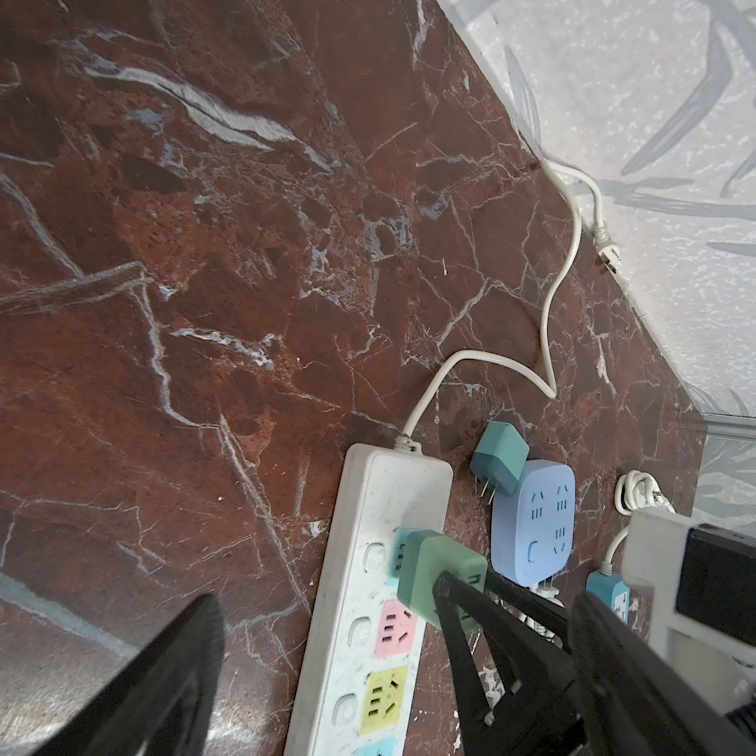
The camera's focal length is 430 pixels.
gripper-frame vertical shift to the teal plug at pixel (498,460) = down: 5.0 inches
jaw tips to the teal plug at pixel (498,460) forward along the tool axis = 8.7 inches
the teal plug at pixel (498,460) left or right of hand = right
